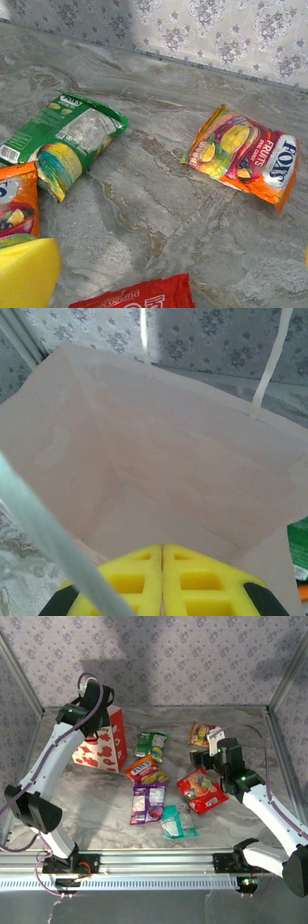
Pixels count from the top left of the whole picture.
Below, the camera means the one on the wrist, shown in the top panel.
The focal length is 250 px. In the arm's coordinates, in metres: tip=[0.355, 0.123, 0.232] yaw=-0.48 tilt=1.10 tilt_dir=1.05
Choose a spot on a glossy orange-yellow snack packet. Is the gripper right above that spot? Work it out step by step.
Glossy orange-yellow snack packet: pixel (243, 156)
Spot straight below the gripper: (171, 303)
Gap right in the picture ≈ 0.097 m
Gap up in the picture ≈ 0.179 m
Picture right, in the arm's axes = (cos(yaw), sin(yaw)) = (cos(-0.48), sin(-0.48)) = (0.887, -0.462)
Picture up, in the arm's axes = (-sin(yaw), cos(yaw)) = (0.462, 0.887)
Move = gap right × picture right + gap up × picture up = 0.097 × (0.887, -0.462) + 0.179 × (0.462, 0.887) = (0.169, 0.114) m
Target = tip + move = (0.355, 0.123) + (0.169, 0.114) = (0.524, 0.237) m
Distance to move = √(0.169² + 0.114²) = 0.204 m
Lined up (within 0.02 m)? 0.204 ≥ 0.02, so no
